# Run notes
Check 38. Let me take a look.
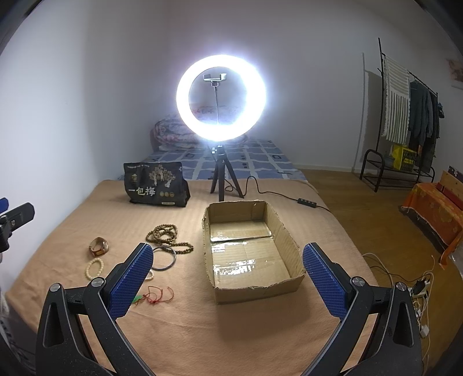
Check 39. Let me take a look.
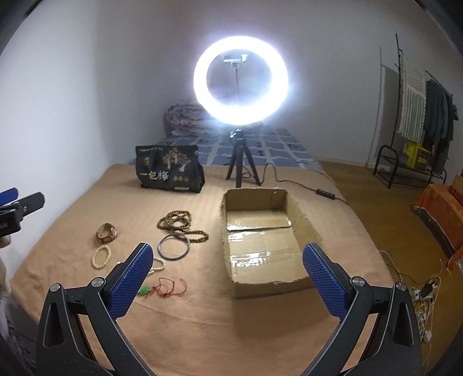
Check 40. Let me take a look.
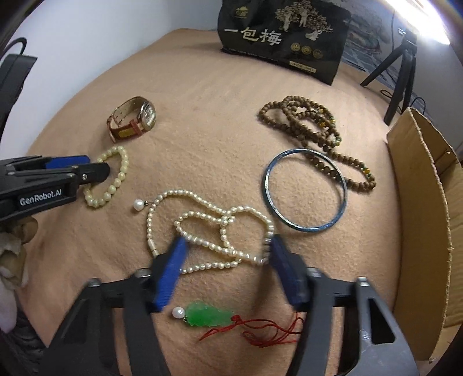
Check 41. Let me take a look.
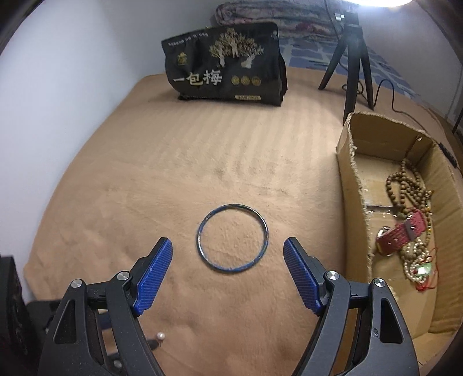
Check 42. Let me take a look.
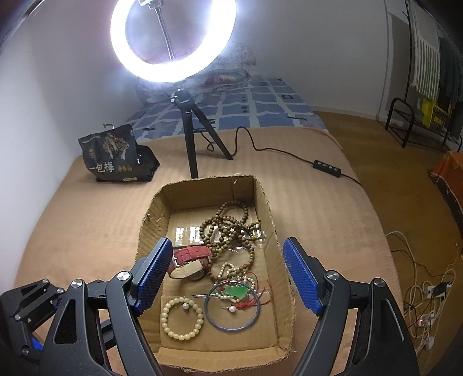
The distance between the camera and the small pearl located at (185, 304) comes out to 19.3cm.
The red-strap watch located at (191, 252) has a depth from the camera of 20.1cm.
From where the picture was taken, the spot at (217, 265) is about 23.9cm away.
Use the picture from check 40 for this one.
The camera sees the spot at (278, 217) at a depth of 11.9cm.
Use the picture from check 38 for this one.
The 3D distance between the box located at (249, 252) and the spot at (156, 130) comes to 116.2cm.
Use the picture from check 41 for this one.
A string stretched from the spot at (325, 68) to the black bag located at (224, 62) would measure 34.5cm.
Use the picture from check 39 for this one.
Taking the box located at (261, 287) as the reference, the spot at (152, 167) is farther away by 32.3cm.
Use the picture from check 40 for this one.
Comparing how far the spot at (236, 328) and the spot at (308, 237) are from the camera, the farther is the spot at (308, 237).
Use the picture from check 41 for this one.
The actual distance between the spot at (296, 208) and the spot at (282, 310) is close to 10.1cm.
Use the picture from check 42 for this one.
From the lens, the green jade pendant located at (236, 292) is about 20.1cm away.
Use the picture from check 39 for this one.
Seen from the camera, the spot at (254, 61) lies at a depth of 37.4cm.
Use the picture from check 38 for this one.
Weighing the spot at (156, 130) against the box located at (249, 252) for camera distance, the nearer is the box located at (249, 252).
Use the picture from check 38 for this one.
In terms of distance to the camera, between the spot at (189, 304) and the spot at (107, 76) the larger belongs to the spot at (107, 76).
